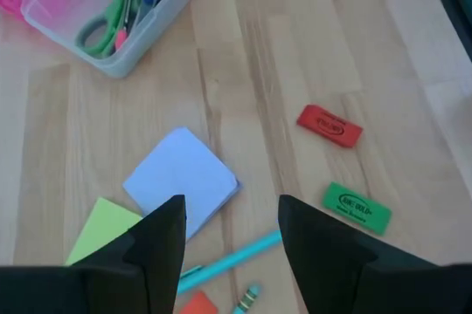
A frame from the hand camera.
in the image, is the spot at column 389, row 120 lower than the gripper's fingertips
no

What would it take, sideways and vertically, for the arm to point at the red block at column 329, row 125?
9.0 cm to the right / 0.3 cm up

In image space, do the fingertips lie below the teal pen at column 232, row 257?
no

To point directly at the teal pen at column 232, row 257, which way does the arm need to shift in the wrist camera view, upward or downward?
down

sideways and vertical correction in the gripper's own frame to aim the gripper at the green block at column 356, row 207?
10.1 cm to the right / 5.0 cm down

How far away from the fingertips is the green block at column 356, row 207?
around 14.4 cm

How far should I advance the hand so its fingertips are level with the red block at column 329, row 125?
around 13.3 cm

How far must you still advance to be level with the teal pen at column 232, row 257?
around 8.0 cm

